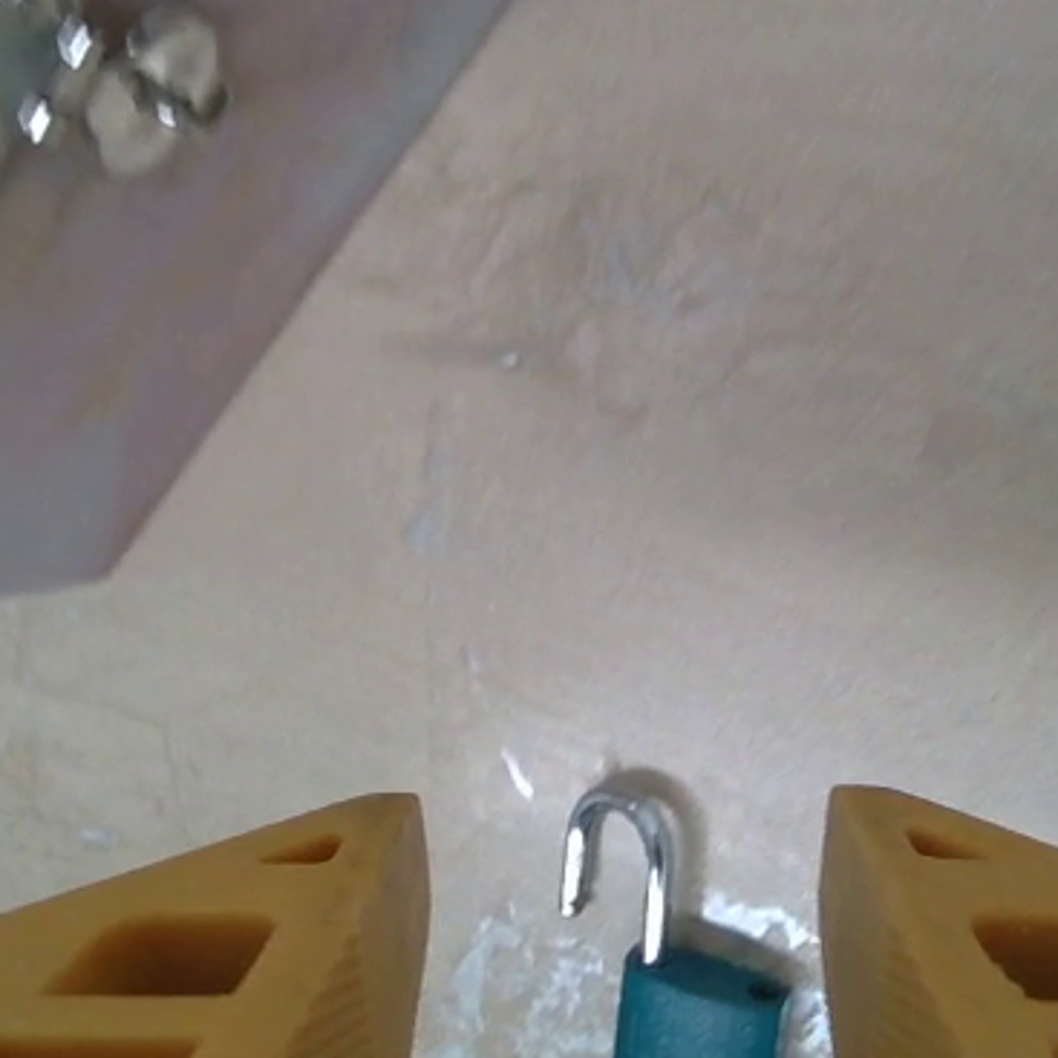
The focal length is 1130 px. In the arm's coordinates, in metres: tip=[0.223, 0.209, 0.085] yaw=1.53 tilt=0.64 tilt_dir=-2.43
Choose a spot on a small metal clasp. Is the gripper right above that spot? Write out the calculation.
Small metal clasp: pixel (73, 73)
Going straight down, the gripper lands at: (880, 686)
Gap right in the picture ~ -0.078 m
Gap up in the picture ~ 0.080 m
Picture right, in the arm's axes = (cos(yaw), sin(yaw)) = (cos(1.53), sin(1.53)) = (0.041, 0.999)
Picture up, in the arm's axes = (-sin(yaw), cos(yaw)) = (-0.999, 0.041)
Move = gap right * picture right + gap up * picture up = -0.078 * (0.041, 0.999) + 0.080 * (-0.999, 0.041) = (-0.083, -0.075) m
Goal = tip + move = (0.223, 0.209) + (-0.083, -0.075) = (0.140, 0.134) m
Distance to move = sqrt((-0.083)**2 + (-0.075)**2) = 0.112 m
Lined up (within 0.02 m)? 0.112 >= 0.02, so no
